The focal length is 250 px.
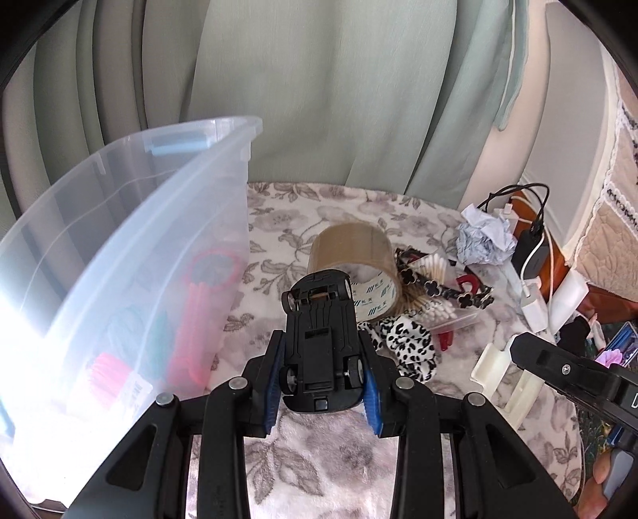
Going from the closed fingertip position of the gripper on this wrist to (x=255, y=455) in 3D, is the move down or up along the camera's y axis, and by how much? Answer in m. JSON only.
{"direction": "down", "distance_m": 0.103}

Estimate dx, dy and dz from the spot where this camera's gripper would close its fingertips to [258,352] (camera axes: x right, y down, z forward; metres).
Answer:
(-0.054, 0.035, 0.078)

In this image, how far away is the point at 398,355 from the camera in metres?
0.178

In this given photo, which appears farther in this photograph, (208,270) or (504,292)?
(504,292)

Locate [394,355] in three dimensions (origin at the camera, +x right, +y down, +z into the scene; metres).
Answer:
(0.061, 0.065, 0.183)

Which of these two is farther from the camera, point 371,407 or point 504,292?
point 504,292

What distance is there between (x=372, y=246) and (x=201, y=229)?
129mm

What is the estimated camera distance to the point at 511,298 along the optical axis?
271mm

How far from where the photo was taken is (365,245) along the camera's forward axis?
0.194 m

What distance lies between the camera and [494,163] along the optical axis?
0.343m

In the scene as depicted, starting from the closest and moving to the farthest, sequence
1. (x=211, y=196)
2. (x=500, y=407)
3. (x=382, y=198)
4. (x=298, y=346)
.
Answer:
(x=298, y=346) < (x=211, y=196) < (x=500, y=407) < (x=382, y=198)

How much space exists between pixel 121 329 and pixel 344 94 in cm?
37.8

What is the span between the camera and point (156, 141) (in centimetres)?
19.7

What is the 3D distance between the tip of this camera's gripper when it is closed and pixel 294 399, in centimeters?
4.3

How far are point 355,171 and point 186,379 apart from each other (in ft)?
1.195

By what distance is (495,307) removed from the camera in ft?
0.848

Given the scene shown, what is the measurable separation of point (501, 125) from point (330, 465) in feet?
1.438

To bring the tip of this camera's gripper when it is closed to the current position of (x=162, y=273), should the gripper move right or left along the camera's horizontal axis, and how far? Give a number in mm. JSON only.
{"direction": "left", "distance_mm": 76}

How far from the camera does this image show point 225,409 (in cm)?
6.3

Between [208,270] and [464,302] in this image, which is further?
[464,302]

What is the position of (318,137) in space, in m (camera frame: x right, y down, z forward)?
(0.000, -0.216, 0.344)

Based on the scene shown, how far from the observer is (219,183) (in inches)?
5.72

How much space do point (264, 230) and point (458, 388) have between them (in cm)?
30.1

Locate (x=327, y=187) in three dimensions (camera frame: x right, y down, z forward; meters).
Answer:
(0.015, -0.147, 0.394)

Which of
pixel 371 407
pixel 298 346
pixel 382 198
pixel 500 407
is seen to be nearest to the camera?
pixel 371 407

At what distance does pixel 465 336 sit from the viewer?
0.228m

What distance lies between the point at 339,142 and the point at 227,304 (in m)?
0.296
